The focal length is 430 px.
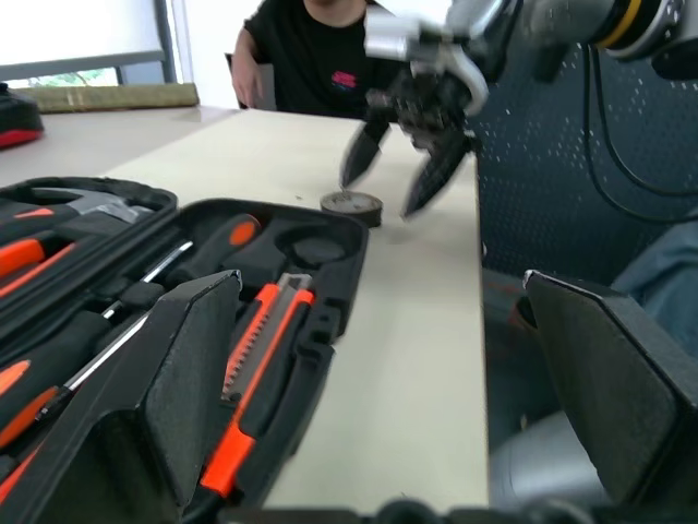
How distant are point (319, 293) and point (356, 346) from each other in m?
0.035

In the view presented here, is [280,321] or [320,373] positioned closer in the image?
[320,373]

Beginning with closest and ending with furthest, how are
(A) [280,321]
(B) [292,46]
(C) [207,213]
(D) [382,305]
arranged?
(A) [280,321] → (D) [382,305] → (C) [207,213] → (B) [292,46]

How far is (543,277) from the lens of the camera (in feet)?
0.321

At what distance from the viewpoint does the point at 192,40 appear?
4.215ft

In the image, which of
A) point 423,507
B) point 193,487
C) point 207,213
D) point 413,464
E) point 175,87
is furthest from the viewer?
point 175,87

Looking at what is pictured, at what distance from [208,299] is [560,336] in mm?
72

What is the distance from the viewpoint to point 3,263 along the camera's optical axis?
23.0 centimetres

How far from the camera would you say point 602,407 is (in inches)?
2.90

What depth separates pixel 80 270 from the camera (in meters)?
0.230

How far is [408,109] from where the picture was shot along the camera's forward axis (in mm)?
330

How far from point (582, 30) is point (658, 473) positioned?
342mm

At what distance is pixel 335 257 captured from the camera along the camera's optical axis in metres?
0.282

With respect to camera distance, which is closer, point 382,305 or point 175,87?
point 382,305

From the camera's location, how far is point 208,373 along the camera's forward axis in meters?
0.083

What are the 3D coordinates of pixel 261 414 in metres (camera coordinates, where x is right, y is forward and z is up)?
(-0.034, 0.168, -0.059)

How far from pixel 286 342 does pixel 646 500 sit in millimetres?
158

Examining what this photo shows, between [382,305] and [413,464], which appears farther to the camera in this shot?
[382,305]

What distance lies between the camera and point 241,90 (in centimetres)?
113.9

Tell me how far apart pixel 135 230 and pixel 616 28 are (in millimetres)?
367

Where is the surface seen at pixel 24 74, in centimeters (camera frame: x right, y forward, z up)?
(-65.1, 85.2, 38.1)

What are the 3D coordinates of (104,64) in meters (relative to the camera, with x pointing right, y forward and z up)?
(-0.598, 1.037, 0.487)

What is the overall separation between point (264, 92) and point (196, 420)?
1.181m
